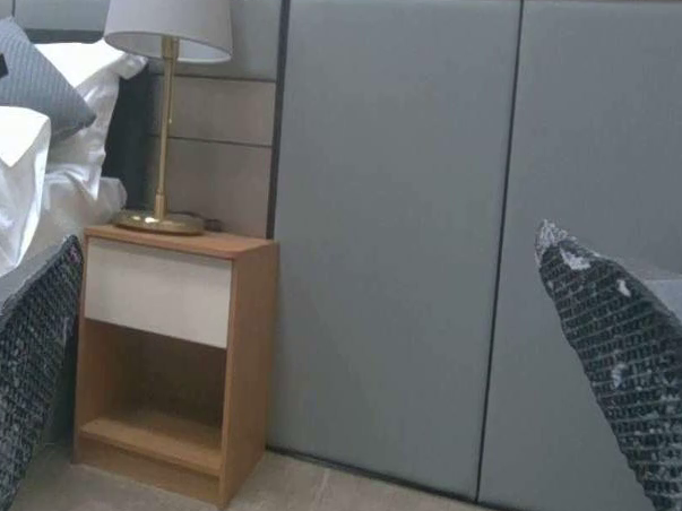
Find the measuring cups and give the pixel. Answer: Measuring cups not found.
